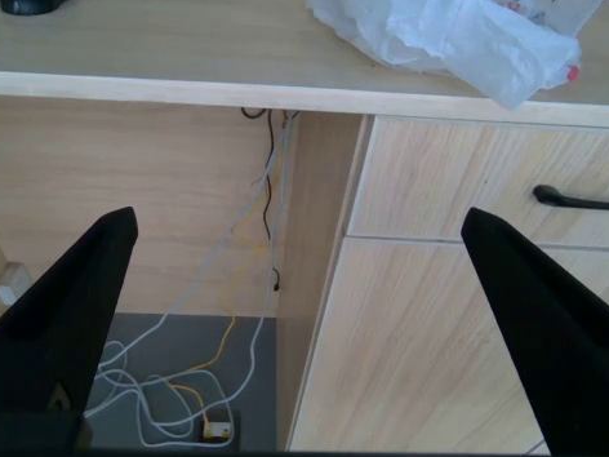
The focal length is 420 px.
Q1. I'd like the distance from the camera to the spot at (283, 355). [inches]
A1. About 38.2 inches from the camera.

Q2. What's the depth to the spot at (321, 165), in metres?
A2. Depth: 0.565 metres.

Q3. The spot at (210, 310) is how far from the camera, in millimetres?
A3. That's 1246 millimetres.

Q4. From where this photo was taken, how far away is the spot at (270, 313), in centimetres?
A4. 126.8 centimetres, roughly.

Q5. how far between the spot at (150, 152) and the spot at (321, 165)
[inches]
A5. They're about 19.4 inches apart.

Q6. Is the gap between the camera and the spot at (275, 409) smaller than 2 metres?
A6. Yep

